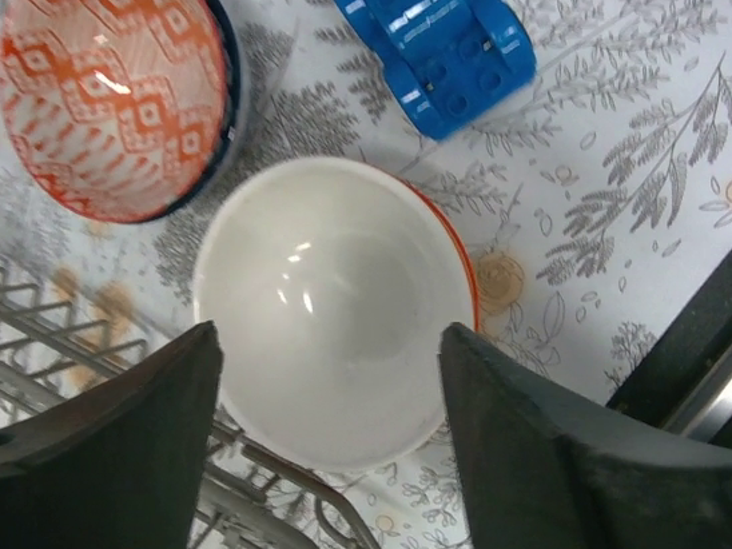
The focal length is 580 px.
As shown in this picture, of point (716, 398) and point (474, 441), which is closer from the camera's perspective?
point (474, 441)

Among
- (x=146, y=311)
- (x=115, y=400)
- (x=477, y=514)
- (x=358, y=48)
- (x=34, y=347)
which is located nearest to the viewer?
(x=115, y=400)

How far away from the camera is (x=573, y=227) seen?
0.844ft

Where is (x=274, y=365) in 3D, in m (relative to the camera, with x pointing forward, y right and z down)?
(0.250, -0.040, 0.039)

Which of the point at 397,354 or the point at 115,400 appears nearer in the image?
the point at 115,400

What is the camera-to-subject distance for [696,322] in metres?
0.251

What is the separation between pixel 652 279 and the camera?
251 millimetres

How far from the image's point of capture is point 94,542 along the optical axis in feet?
0.237

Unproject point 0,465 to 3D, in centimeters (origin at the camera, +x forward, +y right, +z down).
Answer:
(5.9, -3.9, 2.0)

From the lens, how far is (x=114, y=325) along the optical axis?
33.6 centimetres

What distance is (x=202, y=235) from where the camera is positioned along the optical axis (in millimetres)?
312

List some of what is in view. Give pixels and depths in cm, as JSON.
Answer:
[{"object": "glazed white-lined bowl", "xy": [335, 306], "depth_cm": 27.3}]

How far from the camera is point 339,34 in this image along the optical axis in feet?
0.909

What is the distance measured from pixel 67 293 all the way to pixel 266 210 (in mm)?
181

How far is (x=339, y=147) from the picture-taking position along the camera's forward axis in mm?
284

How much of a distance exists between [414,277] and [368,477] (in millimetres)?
112

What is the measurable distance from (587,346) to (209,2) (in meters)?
0.218

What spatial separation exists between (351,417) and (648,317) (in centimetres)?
13.3
